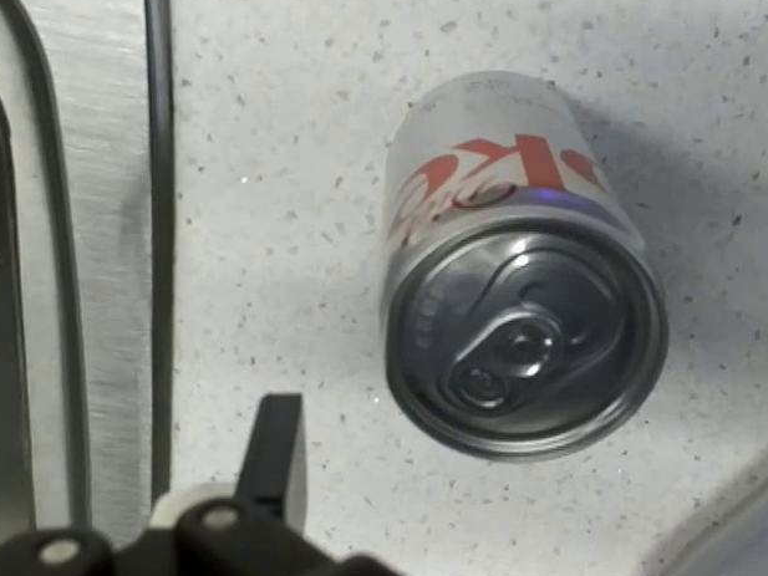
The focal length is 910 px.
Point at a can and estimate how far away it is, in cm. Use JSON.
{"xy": [522, 296], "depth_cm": 15.9}
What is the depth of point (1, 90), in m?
0.266
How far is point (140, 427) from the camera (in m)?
0.316
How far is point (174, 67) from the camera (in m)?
0.260
